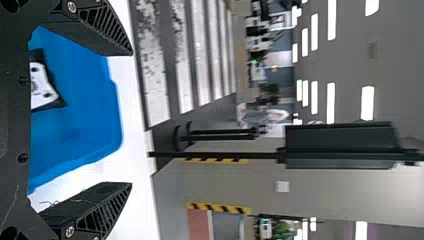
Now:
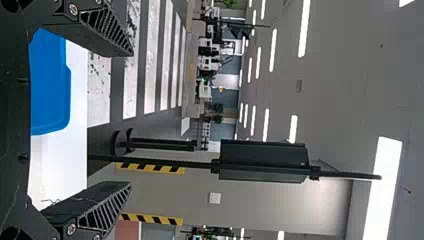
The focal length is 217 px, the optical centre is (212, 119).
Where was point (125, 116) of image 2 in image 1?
[183, 110]
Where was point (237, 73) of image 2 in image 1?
[290, 48]
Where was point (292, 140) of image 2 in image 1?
[367, 116]
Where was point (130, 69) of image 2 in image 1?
[181, 64]
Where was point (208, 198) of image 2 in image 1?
[274, 187]
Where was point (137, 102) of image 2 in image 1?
[192, 95]
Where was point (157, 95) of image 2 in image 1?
[210, 85]
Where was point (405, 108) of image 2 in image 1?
out of view
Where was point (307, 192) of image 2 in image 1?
[399, 178]
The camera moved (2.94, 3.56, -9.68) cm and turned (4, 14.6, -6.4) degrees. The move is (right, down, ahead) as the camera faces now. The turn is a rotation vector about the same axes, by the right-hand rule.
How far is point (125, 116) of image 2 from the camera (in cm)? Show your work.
Match in image 1: (183, 110)
Lens distortion: small
Without the rotation = (183, 110) rotated by (-4, -14.6, 6.4) degrees = (124, 118)
Parallax in y = 118 - 116 = 2 px, too small to triangulate
Estimated depth ≈ 262.7 cm
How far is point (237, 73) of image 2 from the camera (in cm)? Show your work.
Match in image 1: (290, 48)
Lens distortion: small
Without the rotation = (290, 48) rotated by (-4, -14.6, 6.4) degrees = (237, 73)
Parallax in x = 237 - 237 = 0 px, too small to triangulate
Estimated depth ≈ 1118.2 cm
